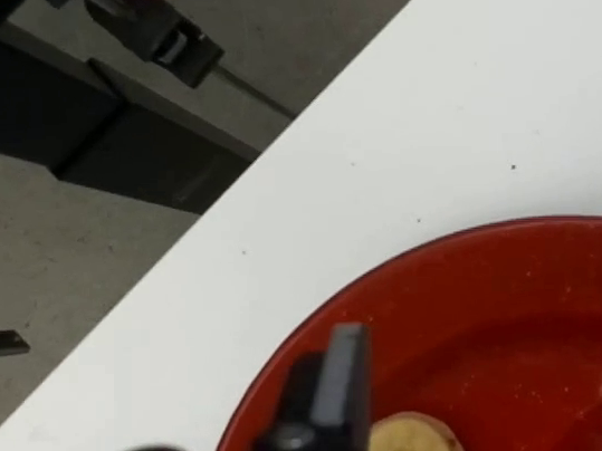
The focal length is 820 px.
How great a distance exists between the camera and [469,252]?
26.9cm

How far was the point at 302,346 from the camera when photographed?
280 mm

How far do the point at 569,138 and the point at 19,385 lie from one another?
118.4cm

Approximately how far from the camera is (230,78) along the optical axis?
1.271m

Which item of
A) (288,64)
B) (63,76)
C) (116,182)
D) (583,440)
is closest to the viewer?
(583,440)

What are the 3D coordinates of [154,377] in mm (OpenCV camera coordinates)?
(-53, 57, 316)

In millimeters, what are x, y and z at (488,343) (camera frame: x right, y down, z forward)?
(65, 41, 279)

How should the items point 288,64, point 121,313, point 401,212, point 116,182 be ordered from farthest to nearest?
point 288,64 > point 116,182 > point 121,313 > point 401,212

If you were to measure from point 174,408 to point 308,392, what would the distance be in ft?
0.634

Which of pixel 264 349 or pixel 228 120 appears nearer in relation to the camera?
pixel 264 349

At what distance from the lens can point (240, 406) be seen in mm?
284

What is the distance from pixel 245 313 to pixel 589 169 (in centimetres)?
13.6

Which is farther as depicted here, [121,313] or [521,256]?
[121,313]

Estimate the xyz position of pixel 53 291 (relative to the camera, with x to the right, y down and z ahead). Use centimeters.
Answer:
(-37.1, 10.4, 132.7)

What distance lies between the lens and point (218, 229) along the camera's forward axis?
314 millimetres

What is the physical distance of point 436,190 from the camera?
0.296m

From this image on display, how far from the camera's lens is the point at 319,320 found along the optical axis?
278 millimetres

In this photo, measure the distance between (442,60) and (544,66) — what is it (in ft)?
0.121

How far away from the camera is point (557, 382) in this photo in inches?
10.89

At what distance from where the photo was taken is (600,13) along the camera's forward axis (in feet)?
0.939

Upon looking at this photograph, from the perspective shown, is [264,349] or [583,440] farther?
[264,349]

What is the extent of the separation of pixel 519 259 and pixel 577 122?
5.9 cm
